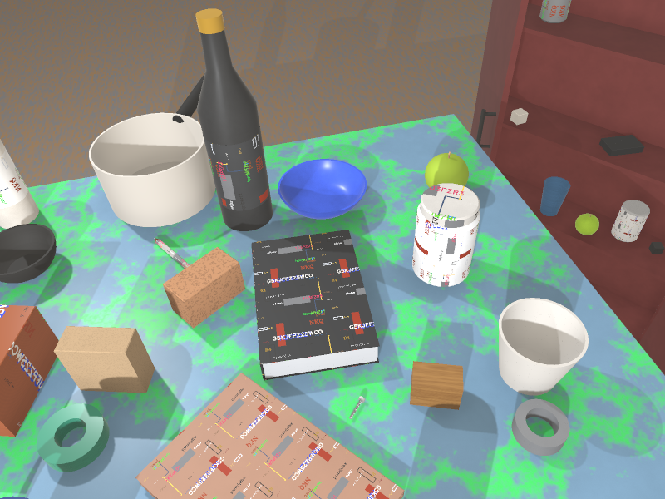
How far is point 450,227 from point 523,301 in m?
0.116

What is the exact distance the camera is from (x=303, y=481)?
518mm

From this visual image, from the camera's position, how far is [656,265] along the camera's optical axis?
1.550m

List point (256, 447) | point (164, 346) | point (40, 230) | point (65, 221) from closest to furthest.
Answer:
point (256, 447)
point (164, 346)
point (40, 230)
point (65, 221)

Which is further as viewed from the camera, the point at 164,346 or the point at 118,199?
the point at 118,199

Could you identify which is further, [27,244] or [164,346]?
[27,244]

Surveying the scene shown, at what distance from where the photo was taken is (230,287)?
2.263ft

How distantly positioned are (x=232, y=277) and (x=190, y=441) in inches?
8.19

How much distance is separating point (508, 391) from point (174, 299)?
402 mm

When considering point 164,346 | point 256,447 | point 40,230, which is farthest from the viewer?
point 40,230

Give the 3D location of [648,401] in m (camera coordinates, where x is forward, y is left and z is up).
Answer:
(0.579, -0.339, -0.163)

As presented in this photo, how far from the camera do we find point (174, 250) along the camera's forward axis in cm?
77.4

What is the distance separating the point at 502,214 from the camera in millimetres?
803

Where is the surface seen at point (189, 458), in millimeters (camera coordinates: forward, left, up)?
(539, 143, -209)

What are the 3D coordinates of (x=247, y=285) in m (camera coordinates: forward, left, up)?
(0.720, 0.114, -0.048)

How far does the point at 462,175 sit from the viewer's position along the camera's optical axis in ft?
2.625

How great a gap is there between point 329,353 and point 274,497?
0.158 metres

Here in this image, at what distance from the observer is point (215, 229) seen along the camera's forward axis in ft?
2.635

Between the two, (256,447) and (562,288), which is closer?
(256,447)

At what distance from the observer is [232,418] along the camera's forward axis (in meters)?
0.568

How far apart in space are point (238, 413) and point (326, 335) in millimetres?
127

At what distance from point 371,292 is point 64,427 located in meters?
0.383

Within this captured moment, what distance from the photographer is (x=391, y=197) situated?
84.0cm
